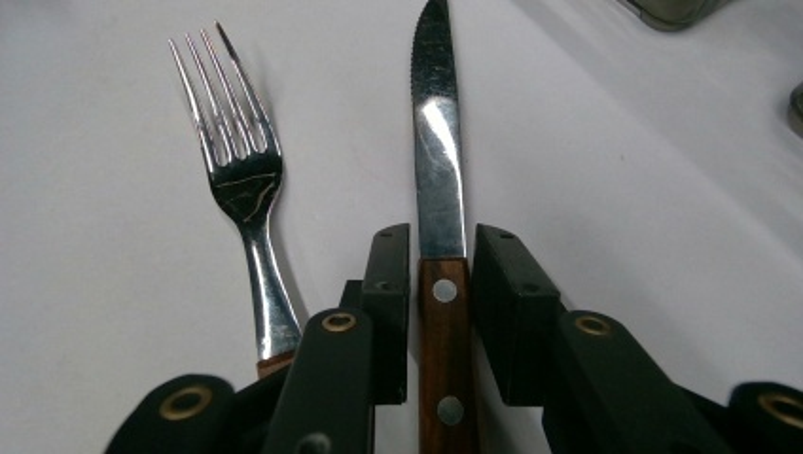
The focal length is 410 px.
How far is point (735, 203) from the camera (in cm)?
11.4
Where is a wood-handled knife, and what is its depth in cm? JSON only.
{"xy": [447, 398], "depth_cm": 7.9}
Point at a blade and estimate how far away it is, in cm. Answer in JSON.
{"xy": [432, 80], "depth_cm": 13.4}
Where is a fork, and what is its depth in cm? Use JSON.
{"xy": [241, 150], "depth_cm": 13.3}
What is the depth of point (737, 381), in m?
0.10
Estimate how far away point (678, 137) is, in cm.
12.3
